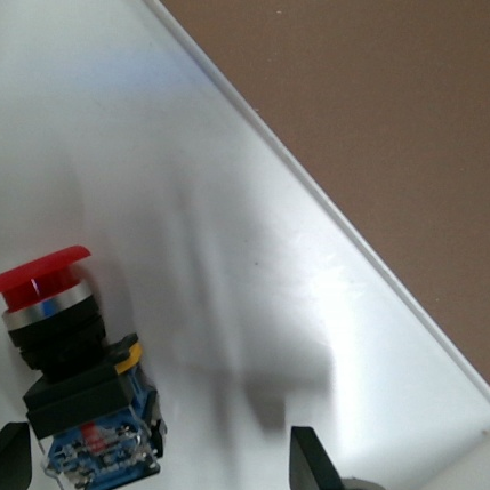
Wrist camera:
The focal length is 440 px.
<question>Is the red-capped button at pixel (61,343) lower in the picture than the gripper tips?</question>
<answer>no</answer>
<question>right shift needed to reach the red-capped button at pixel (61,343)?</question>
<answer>no</answer>
